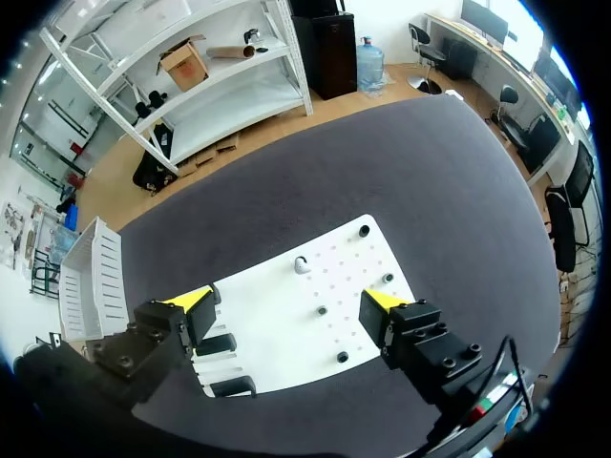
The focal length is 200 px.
Question: Estimate the real-world distance between point [129, 212] and point [234, 240]. (Unit: millimetres)
Answer: 1901

Question: Camera-wise, point [326, 344] or point [277, 134], which is closer?
Answer: point [326, 344]

Question: Depth reading at point [298, 395] in millimetres?
Answer: 177

